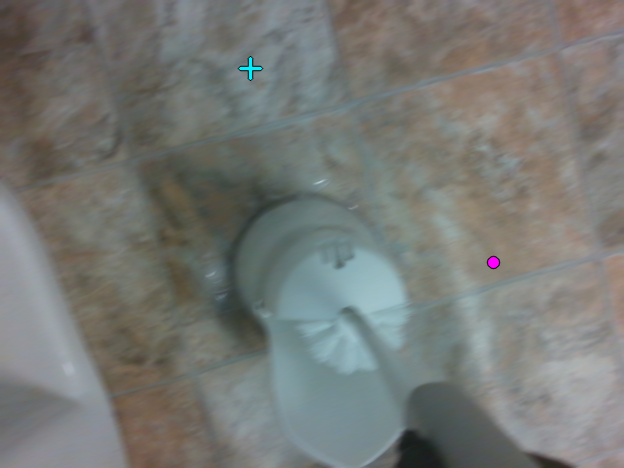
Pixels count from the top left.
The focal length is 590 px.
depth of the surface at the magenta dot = 22.2 in.
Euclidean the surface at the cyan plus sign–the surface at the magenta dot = 11.3 in.
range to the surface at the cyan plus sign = 20.5 in.
